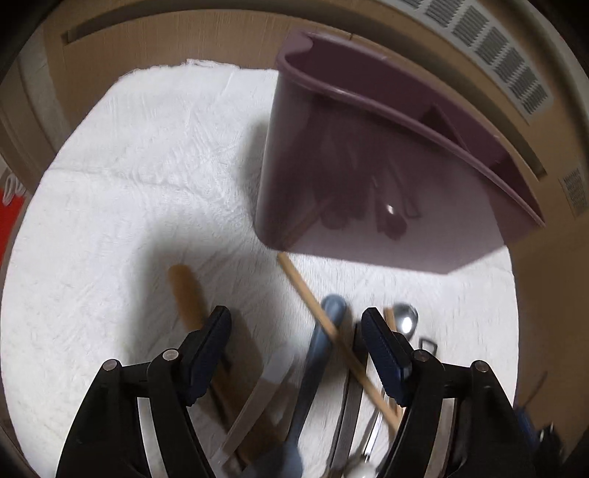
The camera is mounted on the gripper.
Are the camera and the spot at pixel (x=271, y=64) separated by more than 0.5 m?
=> no
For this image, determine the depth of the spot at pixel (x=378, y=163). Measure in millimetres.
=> approx. 62 mm
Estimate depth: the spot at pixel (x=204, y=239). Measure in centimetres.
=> approx. 13.0 cm
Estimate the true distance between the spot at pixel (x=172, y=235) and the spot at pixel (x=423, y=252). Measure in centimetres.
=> approx. 15.5 cm
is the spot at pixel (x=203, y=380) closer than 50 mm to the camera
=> no
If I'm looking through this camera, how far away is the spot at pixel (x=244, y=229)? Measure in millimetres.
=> approx. 139 mm
